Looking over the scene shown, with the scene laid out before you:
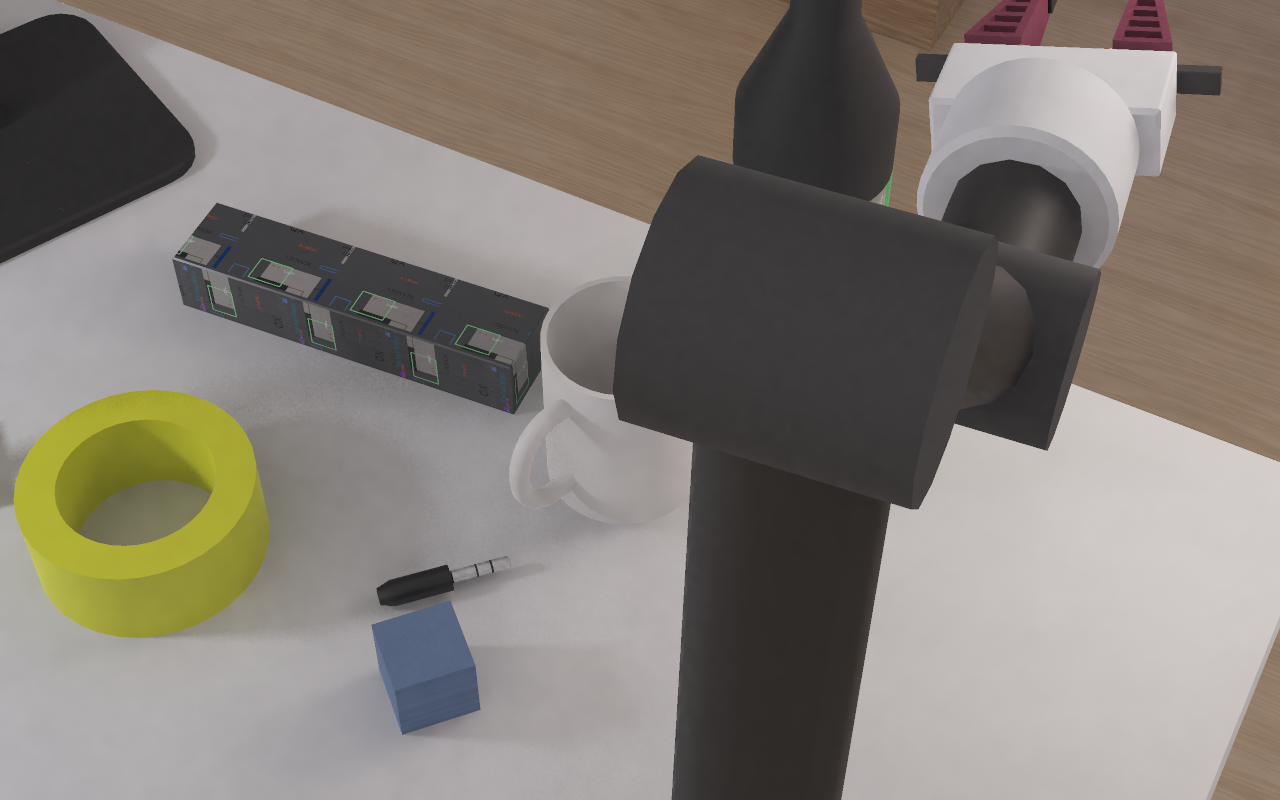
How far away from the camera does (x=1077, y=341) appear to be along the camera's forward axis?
0.68 metres

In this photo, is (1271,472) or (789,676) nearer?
(789,676)

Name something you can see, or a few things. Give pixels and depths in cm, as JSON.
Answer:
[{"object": "box", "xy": [363, 306], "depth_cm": 108.2}, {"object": "mug", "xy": [588, 426], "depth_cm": 98.4}]

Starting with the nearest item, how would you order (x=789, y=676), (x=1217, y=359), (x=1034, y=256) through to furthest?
(x=789, y=676) → (x=1034, y=256) → (x=1217, y=359)

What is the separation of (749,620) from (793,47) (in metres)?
0.47

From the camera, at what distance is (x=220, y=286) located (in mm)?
1105

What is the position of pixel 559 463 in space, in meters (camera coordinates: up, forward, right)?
(-0.031, 1.026, -0.040)

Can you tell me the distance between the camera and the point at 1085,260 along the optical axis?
2.460ft

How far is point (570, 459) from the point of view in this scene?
101.4 cm

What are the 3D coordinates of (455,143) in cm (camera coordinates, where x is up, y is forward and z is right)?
(30.3, 247.1, -21.8)

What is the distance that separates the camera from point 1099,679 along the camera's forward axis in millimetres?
979

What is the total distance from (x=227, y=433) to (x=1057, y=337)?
0.48 metres

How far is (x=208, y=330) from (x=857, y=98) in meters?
0.39

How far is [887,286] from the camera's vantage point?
0.43 meters

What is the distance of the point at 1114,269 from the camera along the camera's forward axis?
233.8 centimetres

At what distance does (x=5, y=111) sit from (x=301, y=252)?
23.9 cm

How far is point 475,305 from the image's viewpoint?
42.60 inches

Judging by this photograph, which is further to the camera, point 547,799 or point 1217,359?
point 1217,359
